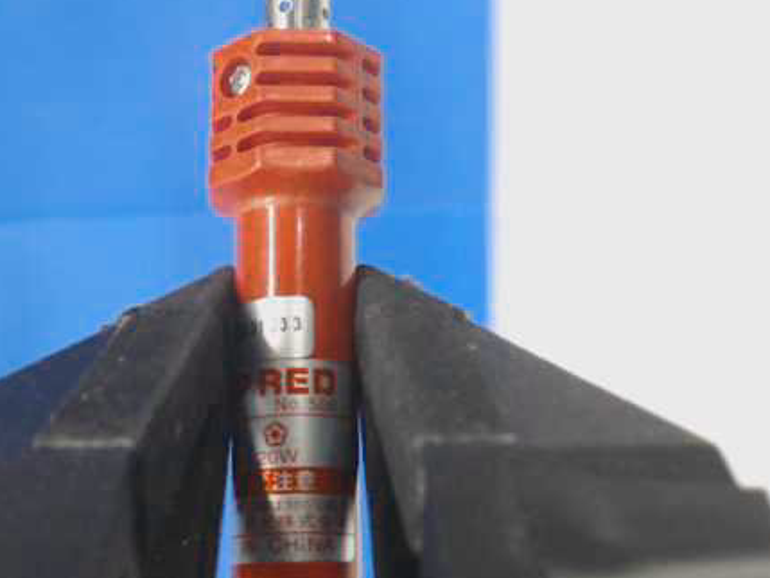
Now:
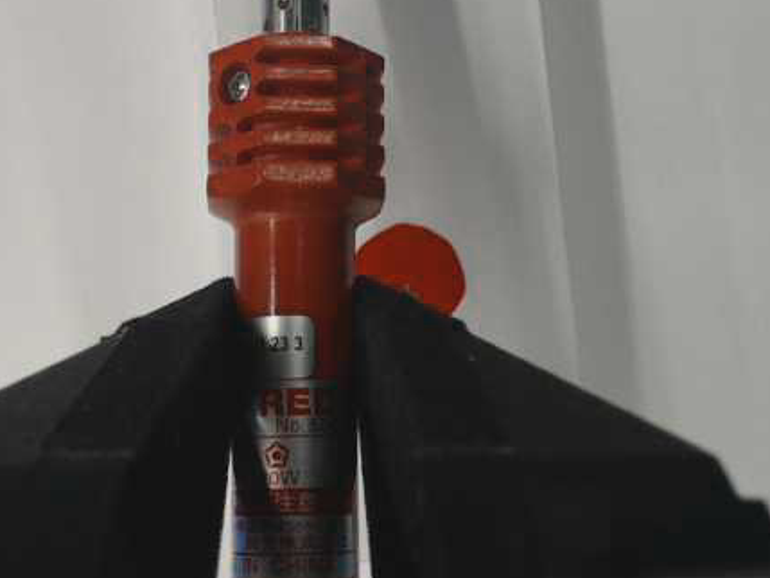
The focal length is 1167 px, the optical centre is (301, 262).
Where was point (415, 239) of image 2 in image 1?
out of view
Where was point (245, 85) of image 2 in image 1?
moved
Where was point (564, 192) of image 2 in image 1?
out of view
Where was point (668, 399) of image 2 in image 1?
out of view
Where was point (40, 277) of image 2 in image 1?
out of view
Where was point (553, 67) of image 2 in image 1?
out of view
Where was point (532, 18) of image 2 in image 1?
out of view
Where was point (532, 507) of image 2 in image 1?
on the gripper
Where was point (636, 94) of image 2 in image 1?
out of view
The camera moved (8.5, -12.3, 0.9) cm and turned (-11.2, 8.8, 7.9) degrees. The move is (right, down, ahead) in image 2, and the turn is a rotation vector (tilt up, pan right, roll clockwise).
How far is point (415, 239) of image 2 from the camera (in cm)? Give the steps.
Match in image 1: out of view, so can't triangulate
Depth ≈ 19.7 cm
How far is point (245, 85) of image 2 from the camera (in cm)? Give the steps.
Match in image 1: it moved, so can't triangulate
Depth ≈ 15.6 cm
